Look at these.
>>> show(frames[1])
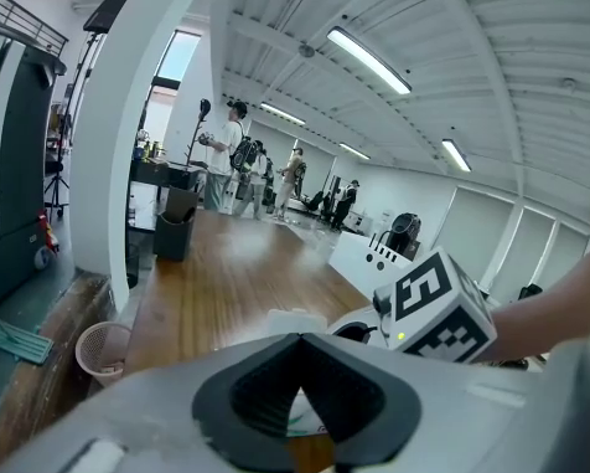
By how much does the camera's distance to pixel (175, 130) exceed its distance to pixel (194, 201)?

12.7 ft.

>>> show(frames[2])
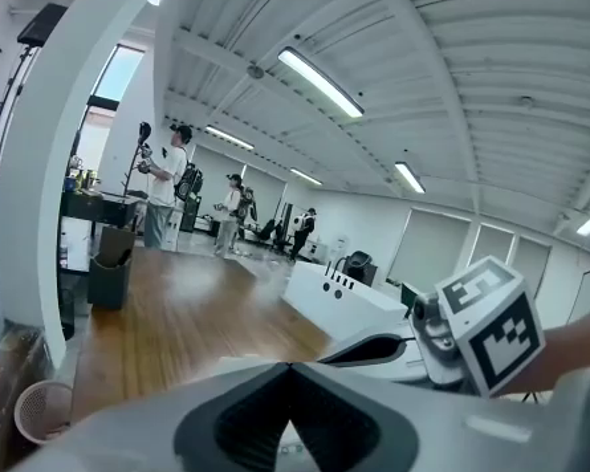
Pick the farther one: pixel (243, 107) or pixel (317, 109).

Pixel (243, 107).

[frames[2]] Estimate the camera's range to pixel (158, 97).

9.7 ft.

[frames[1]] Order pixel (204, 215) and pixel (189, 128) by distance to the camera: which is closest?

Pixel (204, 215).

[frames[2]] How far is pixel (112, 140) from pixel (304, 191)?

16.8 ft.

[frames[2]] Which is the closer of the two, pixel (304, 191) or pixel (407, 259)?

Pixel (407, 259).

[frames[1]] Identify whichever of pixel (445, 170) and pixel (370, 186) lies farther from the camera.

Pixel (370, 186).

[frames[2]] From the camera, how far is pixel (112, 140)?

12.0 ft.

